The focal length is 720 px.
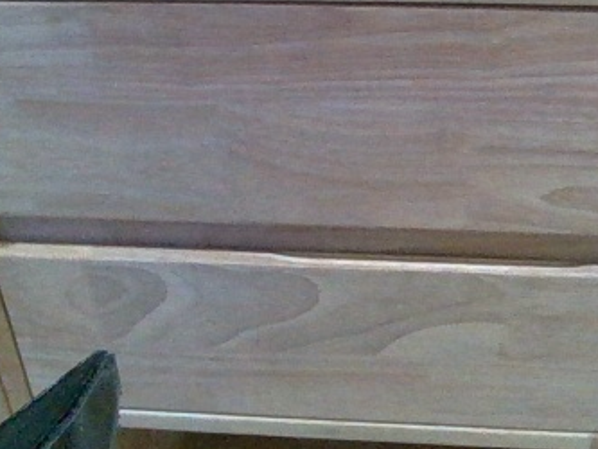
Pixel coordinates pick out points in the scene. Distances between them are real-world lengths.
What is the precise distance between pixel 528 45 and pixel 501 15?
2.1 cm

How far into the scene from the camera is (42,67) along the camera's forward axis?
38.6 centimetres

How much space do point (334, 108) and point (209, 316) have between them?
0.560ft

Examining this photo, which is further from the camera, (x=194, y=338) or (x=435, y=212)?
(x=194, y=338)

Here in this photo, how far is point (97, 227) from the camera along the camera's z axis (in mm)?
453

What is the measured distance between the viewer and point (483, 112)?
36.6cm

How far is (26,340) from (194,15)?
0.27 meters

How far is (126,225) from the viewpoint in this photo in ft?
1.47

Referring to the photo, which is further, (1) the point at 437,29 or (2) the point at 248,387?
(2) the point at 248,387

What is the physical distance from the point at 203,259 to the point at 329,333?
9.4 cm

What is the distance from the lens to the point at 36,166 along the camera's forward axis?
42.3cm

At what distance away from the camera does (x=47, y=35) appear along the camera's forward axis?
37.6 centimetres

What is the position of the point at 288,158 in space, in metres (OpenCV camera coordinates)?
(-0.005, -0.036, 0.398)

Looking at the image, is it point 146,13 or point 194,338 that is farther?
point 194,338

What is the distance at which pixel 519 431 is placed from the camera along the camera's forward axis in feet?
1.61

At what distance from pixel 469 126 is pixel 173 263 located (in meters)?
0.20

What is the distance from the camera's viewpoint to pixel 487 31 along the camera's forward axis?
34.2cm

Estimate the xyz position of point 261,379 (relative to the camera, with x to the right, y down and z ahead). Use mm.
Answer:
(-25, 106, 494)

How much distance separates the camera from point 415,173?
392mm

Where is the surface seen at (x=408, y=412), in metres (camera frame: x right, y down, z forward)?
(0.077, 0.130, 0.494)

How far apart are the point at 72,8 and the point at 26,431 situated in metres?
0.32
